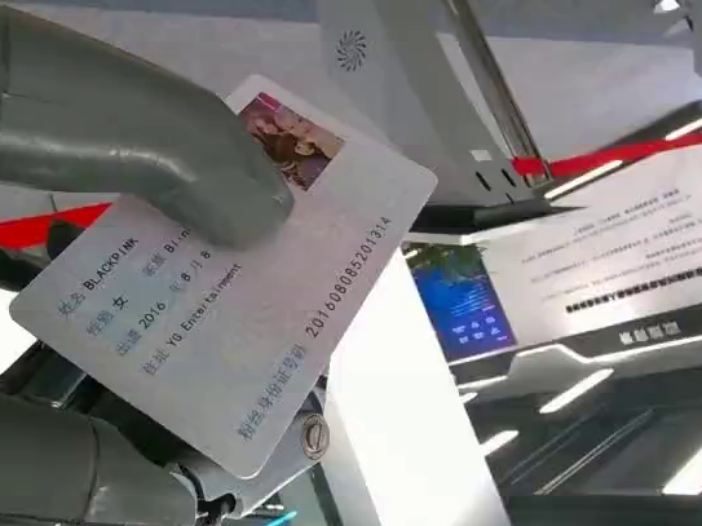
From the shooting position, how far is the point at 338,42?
4.411ft

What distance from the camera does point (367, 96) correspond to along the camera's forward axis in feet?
4.296

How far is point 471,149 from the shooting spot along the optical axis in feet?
4.090

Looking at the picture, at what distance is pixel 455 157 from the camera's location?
3.970 ft

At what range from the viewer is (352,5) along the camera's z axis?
1305 mm

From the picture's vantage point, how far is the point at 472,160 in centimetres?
123.2

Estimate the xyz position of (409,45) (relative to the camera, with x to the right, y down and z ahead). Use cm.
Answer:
(12.3, -48.1, 127.4)

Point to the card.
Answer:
(229, 283)

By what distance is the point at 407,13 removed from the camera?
131.4 cm

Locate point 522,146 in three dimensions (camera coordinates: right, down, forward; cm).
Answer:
(49.2, -33.9, 171.8)

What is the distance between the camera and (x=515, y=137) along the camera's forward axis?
1.725 m
